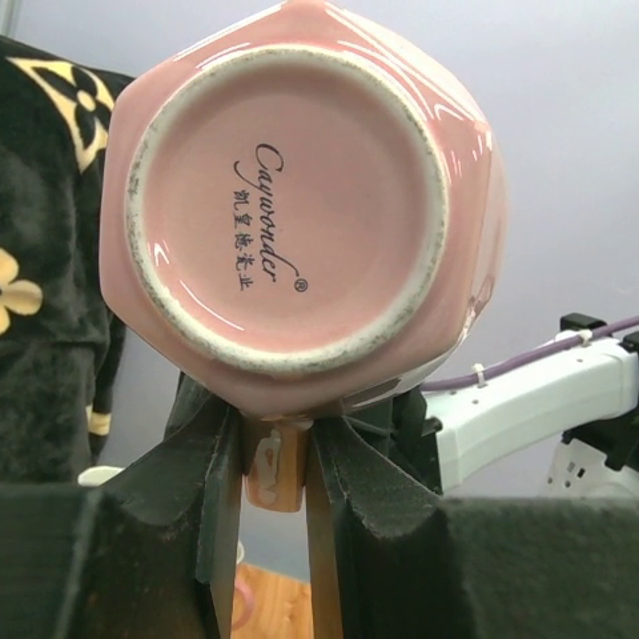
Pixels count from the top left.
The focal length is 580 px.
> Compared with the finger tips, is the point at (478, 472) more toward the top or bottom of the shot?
Bottom.
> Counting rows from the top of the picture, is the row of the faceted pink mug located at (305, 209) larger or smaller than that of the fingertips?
Smaller.
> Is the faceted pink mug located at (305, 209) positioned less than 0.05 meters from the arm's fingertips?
No.
